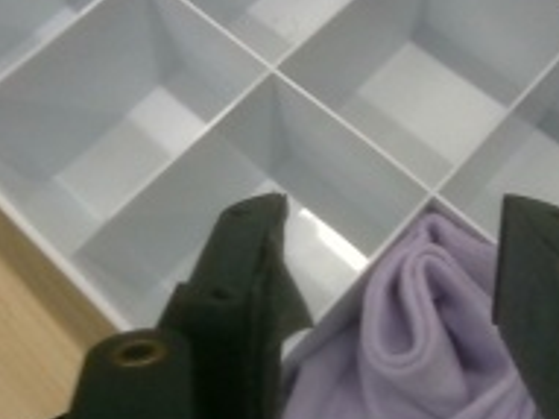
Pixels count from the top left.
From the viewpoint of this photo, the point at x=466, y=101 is 0.242 m away.
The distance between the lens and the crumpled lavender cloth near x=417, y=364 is 0.149 m.
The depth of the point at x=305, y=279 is 0.223 m.
